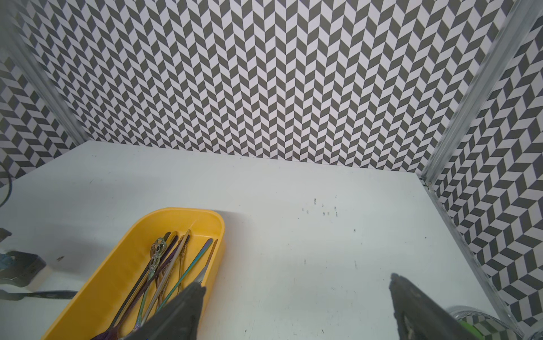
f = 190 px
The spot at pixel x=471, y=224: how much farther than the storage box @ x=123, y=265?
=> around 13.7 cm
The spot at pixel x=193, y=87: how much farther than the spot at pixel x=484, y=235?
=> around 11.7 cm
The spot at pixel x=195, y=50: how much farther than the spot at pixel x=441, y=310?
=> around 41.5 cm
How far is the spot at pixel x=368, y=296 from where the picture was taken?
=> around 33.1 cm
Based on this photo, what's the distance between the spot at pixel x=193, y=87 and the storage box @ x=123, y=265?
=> around 43.3 cm
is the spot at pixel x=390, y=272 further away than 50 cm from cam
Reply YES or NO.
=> NO
